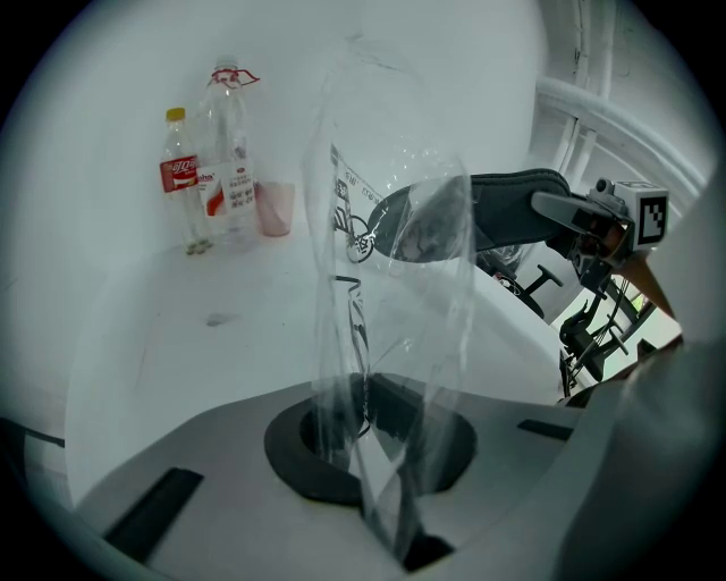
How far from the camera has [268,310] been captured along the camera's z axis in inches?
7.70

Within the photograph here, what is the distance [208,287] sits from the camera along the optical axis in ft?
0.647

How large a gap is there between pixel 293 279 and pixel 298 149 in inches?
10.63

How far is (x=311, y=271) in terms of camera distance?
267 millimetres

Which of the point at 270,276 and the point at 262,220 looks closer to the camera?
the point at 270,276

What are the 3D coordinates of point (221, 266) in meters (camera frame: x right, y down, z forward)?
(-0.234, -0.039, 0.235)

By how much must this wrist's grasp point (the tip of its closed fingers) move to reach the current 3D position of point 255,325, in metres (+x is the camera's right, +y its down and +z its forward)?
(-0.132, -0.013, 0.066)

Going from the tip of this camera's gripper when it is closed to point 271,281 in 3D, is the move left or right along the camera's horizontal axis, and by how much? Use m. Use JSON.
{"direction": "left", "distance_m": 0.142}

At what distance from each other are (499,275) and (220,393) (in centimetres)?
152.3

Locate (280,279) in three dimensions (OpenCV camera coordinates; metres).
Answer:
(-0.123, -0.015, 0.239)

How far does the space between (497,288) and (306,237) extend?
0.449m

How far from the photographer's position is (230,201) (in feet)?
0.669

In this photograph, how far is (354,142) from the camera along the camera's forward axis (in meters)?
0.329

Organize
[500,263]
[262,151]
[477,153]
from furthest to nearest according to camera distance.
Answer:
1. [500,263]
2. [477,153]
3. [262,151]

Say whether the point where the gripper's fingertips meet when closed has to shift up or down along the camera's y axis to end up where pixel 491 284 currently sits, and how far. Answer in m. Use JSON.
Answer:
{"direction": "up", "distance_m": 0.067}

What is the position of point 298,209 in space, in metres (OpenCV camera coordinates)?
(-0.154, -0.192, 0.372)

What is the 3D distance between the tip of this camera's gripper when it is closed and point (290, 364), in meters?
0.091

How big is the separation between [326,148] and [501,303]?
50.2cm

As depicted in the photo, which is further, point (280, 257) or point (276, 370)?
point (280, 257)

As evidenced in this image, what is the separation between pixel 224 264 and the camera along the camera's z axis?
0.781 ft

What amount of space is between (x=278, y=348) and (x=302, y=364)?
3.1 cm

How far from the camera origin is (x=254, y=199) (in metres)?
0.244

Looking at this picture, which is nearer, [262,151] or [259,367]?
[259,367]

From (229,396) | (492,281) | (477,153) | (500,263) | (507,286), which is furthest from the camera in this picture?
(507,286)

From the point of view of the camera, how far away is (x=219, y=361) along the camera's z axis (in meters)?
0.133

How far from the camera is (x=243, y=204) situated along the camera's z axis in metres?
0.223

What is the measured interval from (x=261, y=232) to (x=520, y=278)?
211.0cm
